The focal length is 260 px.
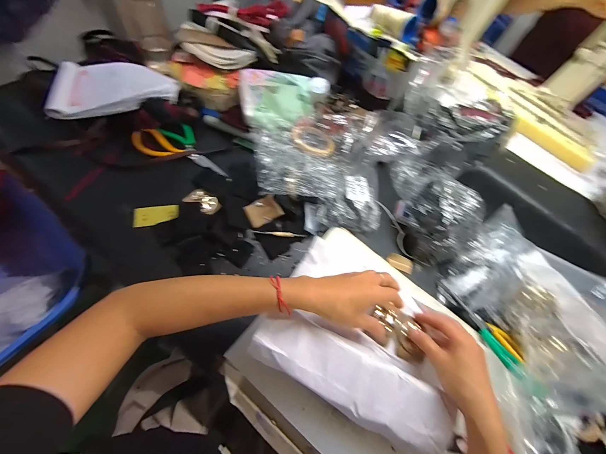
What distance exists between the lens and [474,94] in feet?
1.677

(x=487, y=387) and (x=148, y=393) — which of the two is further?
(x=148, y=393)

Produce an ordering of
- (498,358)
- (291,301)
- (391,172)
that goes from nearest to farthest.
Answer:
(291,301) → (498,358) → (391,172)

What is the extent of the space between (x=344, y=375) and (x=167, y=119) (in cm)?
49.9

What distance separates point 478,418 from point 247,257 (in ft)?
1.193

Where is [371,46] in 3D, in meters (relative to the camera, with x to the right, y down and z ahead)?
(0.132, -0.348, 0.493)

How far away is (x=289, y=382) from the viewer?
33.4 centimetres

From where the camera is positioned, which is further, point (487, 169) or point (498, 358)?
point (487, 169)

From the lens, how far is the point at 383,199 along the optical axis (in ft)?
1.857

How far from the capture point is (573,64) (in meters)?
0.584

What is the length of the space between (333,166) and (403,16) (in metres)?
0.299

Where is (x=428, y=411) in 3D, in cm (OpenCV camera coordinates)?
(14.7, 21.5, 29.9)

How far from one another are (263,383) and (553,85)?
2.966 ft

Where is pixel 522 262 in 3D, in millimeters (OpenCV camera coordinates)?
(402, 66, 468)

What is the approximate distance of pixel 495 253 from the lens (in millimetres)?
475

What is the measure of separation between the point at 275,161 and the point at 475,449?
0.471 metres

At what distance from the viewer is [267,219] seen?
467 millimetres

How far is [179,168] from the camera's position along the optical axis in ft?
1.617

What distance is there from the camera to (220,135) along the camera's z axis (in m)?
0.588

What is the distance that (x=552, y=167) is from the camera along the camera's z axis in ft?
1.976

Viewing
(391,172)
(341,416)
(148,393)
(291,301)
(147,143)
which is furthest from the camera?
(391,172)

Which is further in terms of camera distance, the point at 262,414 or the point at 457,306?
the point at 457,306

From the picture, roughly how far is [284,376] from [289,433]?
0.064 m
